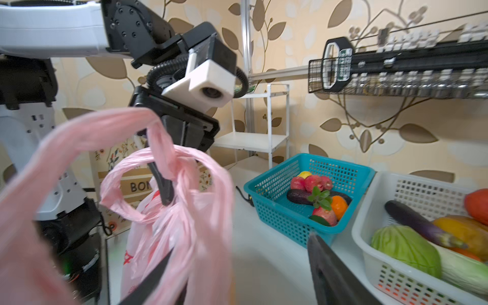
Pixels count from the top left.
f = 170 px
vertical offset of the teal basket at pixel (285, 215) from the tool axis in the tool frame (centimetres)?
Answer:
down by 22.2 cm
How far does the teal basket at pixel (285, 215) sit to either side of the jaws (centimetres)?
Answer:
right by 8.5 cm
